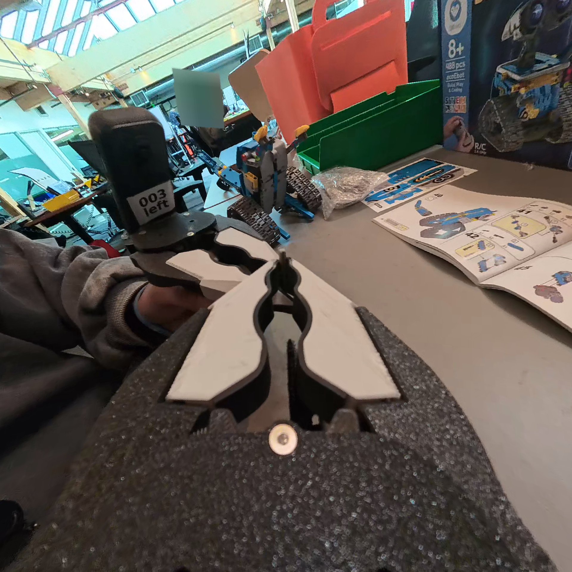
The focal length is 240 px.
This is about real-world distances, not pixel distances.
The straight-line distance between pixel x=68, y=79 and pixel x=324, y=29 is 7283 mm.
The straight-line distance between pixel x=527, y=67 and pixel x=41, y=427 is 689 mm.
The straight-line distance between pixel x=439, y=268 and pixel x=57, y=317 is 464 mm.
